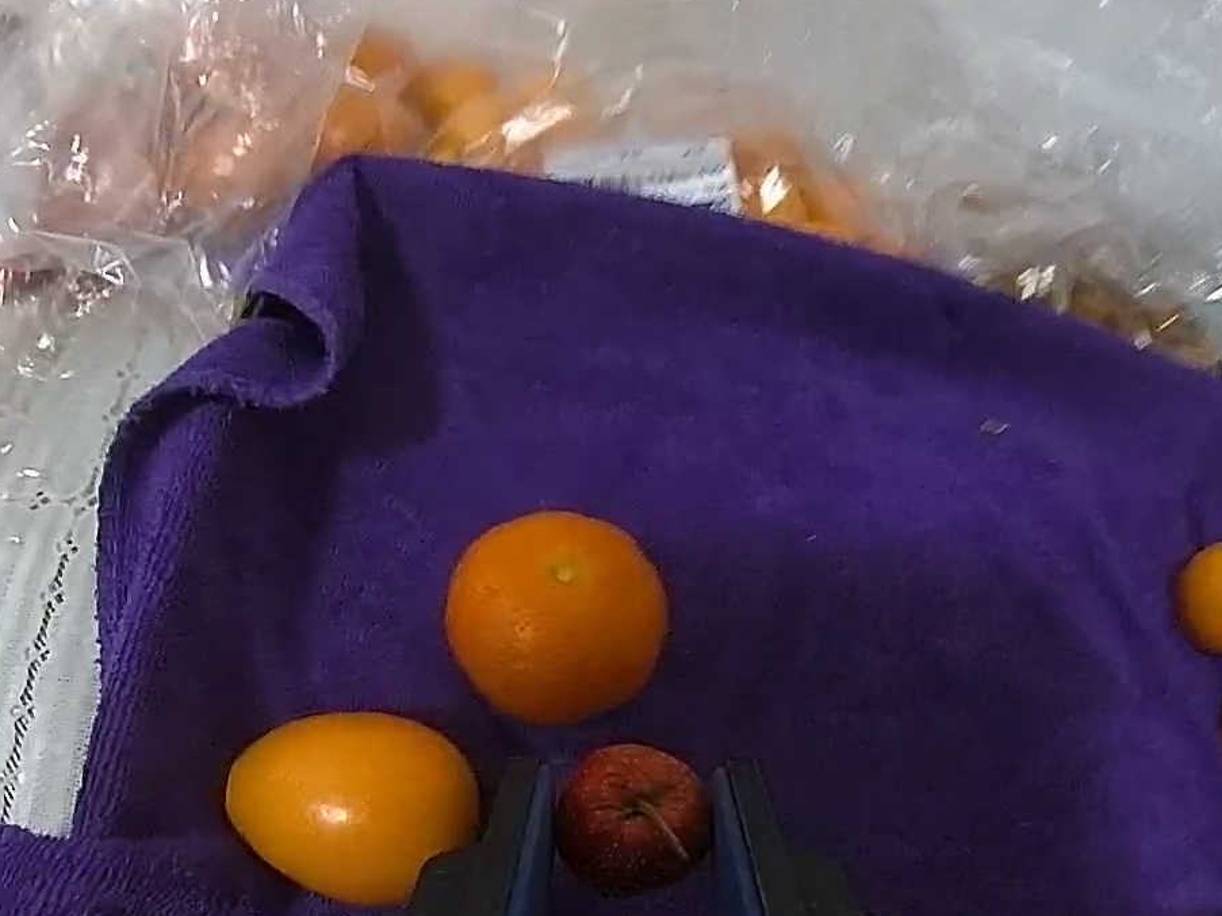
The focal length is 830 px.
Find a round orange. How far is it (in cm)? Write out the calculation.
Location: (555, 613)
Endpoints: (451, 654), (660, 580)
Size in the image = √((660 − 451)² + (654 − 580)²) = 222 px
Physical size ≈ 4.0 cm
Distance from the camera = focal length × physical size ÷ size in the image = 830 × 4.0 ÷ 222 = 15.0 cm
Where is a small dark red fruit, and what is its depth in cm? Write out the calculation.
Location: (631, 821)
Endpoints: (627, 742), (638, 892)
Size in the image = √((638 − 627)² + (892 − 742)²) = 150 px
Physical size ≈ 2.3 cm
Distance from the camera = focal length × physical size ÷ size in the image = 830 × 2.3 ÷ 150 = 12.7 cm
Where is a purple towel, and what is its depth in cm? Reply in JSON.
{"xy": [847, 499], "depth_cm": 21.0}
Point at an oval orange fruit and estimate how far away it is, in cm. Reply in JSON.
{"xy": [349, 804], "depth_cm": 11.6}
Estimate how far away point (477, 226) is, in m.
0.20
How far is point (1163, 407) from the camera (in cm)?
24.7
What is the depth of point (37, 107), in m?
0.15
